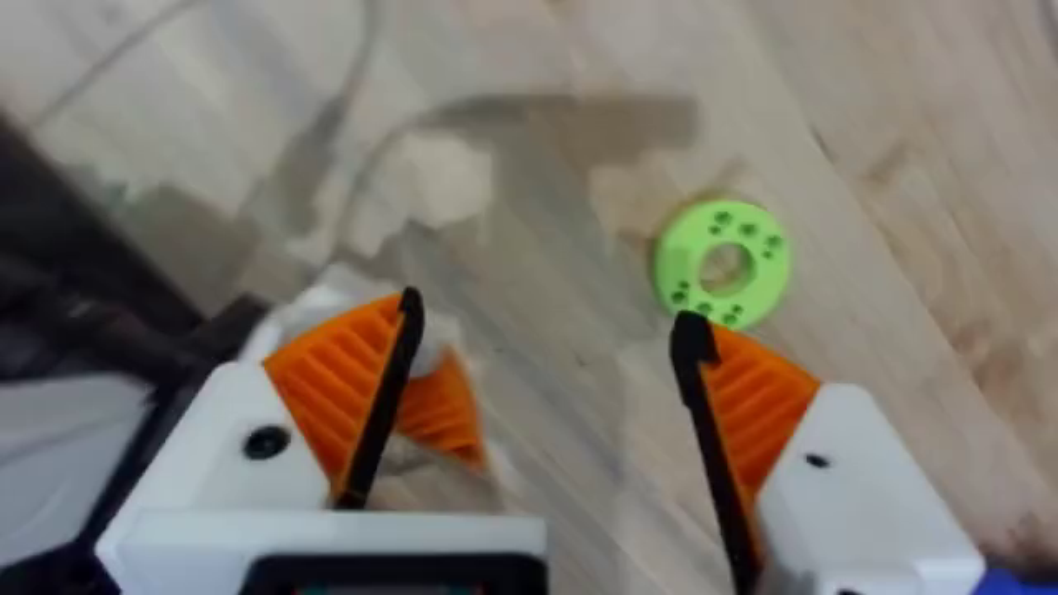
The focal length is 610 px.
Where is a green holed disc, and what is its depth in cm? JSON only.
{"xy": [714, 223], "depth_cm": 38.0}
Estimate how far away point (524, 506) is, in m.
0.446
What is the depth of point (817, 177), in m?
0.396
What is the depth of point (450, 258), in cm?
39.4
